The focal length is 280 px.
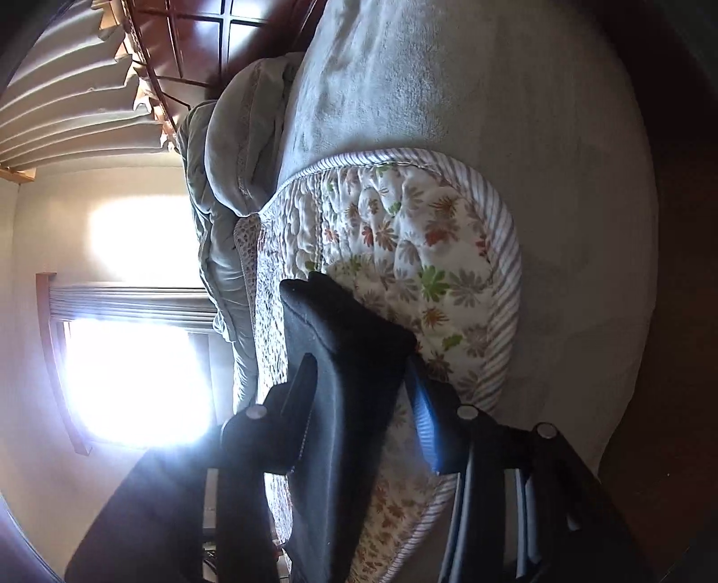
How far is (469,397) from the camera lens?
0.105m

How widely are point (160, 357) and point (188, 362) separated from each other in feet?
0.955

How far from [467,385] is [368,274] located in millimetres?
83

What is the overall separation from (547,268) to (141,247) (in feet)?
8.325

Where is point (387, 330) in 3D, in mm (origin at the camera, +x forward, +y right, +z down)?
(130, 13, 17)

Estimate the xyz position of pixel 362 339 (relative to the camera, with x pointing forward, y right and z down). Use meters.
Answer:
(0.127, 0.001, 0.021)

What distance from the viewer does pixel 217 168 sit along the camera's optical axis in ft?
1.710

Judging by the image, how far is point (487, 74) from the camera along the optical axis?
0.088 metres

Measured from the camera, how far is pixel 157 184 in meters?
1.720

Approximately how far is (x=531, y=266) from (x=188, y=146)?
959 millimetres

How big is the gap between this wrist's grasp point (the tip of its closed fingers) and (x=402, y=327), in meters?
0.028

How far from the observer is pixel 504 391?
10.2 centimetres

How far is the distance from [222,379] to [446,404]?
2.580 meters

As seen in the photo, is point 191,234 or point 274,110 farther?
point 191,234

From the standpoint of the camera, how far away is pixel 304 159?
0.917ft

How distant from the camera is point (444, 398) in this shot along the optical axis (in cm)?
9.4

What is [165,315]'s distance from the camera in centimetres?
179.2

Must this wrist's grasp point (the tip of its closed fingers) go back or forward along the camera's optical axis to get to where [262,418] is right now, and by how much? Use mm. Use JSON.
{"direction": "back", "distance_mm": 48}

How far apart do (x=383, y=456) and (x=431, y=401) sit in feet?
0.274

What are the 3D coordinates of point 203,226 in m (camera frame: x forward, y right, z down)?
(0.770, -0.510, -0.220)

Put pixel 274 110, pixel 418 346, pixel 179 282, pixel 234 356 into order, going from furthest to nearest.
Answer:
pixel 179 282 > pixel 234 356 > pixel 274 110 > pixel 418 346

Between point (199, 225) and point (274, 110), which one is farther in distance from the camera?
point (199, 225)

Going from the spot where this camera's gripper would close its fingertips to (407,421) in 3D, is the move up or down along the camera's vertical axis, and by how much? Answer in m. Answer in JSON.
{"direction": "down", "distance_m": 0.031}

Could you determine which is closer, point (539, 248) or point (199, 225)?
point (539, 248)

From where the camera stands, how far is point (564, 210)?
3.30 inches

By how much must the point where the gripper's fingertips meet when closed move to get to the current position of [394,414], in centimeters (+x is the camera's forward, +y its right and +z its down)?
(1.1, 1.8, 3.0)

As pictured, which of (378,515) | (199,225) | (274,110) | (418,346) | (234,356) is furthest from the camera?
(234,356)
